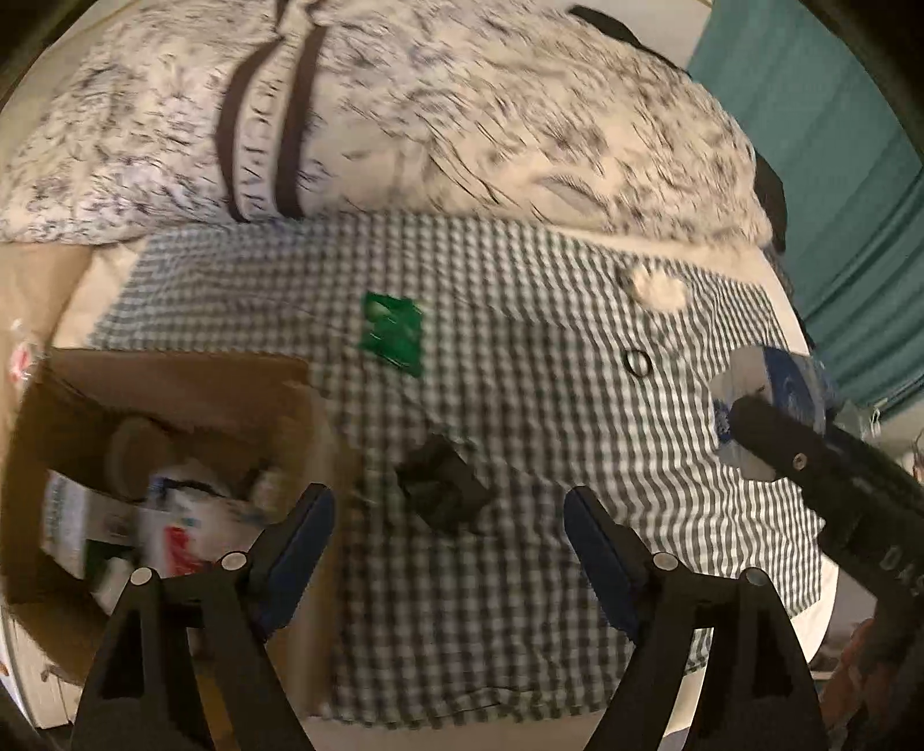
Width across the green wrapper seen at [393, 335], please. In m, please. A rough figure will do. The span of the green wrapper seen at [393, 335] from edge to edge is 0.06 m.
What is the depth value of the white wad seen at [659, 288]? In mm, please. In this image, the depth of the white wad seen at [659, 288] is roughly 366 mm.
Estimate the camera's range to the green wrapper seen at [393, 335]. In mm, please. The depth of the green wrapper seen at [393, 335] is 332 mm.
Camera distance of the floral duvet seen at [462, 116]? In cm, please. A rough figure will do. From the viewpoint of this photo, the floral duvet seen at [462, 116] is 33 cm away.
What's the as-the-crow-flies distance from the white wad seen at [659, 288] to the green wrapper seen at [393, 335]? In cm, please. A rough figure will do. A string stretched from the white wad seen at [659, 288] to the green wrapper seen at [393, 335] would measure 32 cm.
